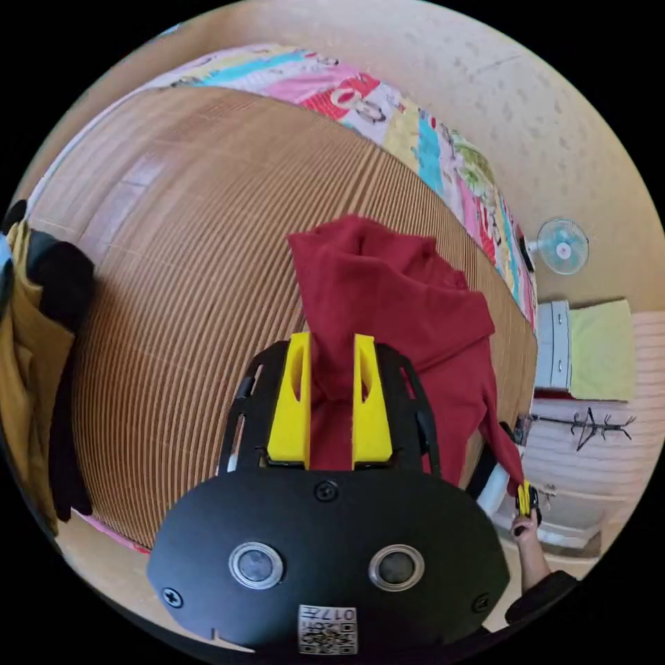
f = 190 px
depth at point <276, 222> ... 210 mm
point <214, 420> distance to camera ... 174 mm
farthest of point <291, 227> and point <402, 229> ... Point <402, 229>
